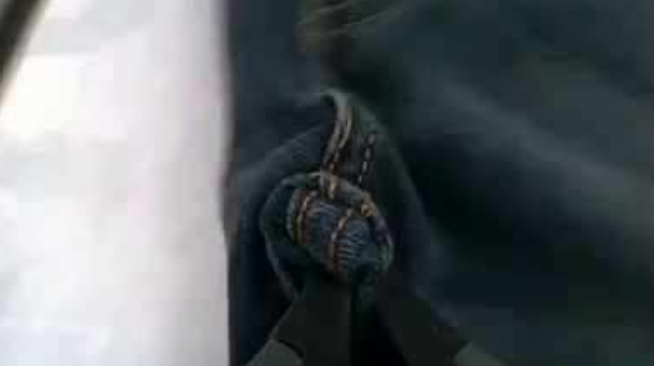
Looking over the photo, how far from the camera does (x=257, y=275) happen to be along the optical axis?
11.8 centimetres

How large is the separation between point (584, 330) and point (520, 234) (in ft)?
0.124

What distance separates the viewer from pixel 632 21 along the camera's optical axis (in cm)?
25.2

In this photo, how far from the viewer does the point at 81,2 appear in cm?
30.6

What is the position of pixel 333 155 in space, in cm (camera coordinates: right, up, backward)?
(0.1, 0.6, -11.8)

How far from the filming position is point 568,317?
193 millimetres

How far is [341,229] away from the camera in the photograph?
104mm

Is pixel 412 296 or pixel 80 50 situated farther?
pixel 80 50

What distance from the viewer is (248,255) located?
11.8cm

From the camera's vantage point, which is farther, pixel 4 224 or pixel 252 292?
pixel 4 224

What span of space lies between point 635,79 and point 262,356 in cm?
23.3

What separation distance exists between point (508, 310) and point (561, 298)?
0.062ft

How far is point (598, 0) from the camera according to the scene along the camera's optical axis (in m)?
0.252

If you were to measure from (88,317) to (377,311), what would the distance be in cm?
17.6

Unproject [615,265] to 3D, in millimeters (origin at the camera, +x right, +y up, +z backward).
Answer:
(99, -29, -196)

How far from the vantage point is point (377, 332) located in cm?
8.1

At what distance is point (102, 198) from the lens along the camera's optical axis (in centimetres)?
24.7

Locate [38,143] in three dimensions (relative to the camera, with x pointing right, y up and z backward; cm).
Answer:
(-13.9, 1.9, -26.0)

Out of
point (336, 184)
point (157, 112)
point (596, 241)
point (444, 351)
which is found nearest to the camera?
point (444, 351)

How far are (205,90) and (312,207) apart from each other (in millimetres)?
188

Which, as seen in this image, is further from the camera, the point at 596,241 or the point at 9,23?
the point at 9,23

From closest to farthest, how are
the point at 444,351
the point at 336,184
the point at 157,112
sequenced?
the point at 444,351 < the point at 336,184 < the point at 157,112

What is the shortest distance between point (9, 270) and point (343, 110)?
0.183m
